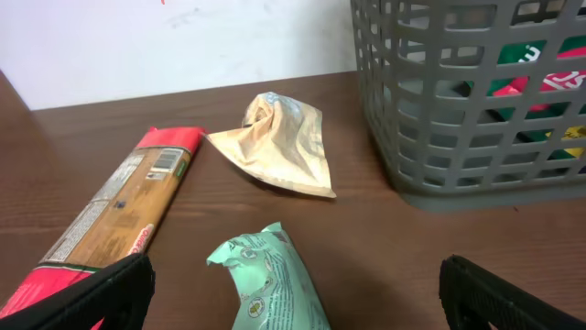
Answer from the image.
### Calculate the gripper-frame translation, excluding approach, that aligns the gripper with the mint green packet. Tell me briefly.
Shift 0.4 inches to the left and 3.8 inches down.

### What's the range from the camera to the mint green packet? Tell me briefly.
Somewhere near 7.8 inches.

